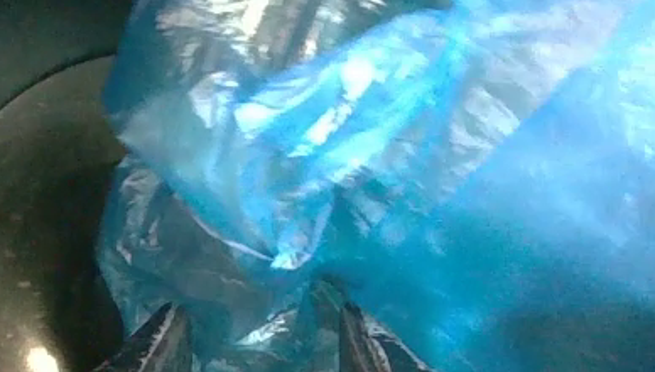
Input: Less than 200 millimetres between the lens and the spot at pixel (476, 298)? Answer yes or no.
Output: yes
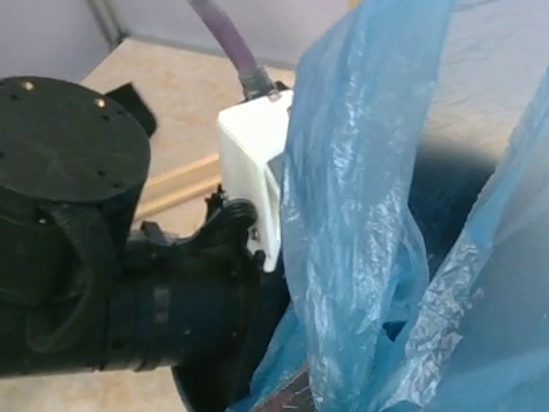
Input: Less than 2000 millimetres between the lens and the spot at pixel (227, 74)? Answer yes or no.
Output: yes
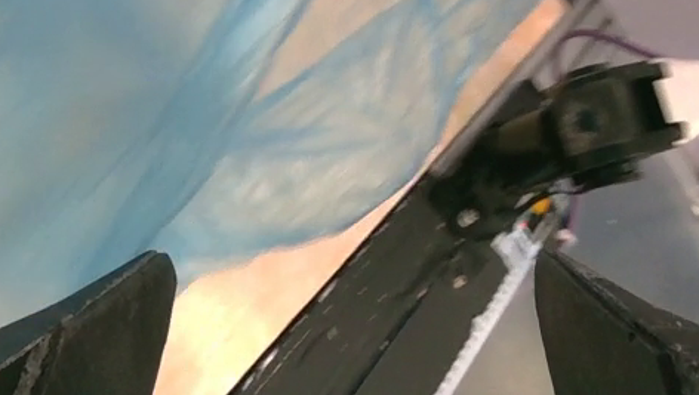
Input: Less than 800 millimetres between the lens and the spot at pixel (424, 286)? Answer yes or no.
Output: yes
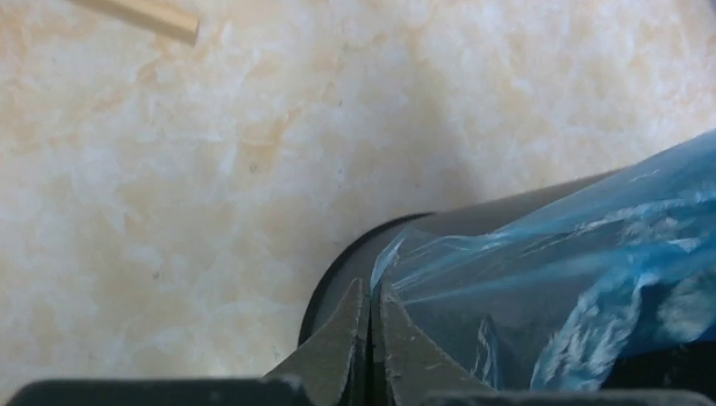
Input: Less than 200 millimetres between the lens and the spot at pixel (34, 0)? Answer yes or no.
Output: no
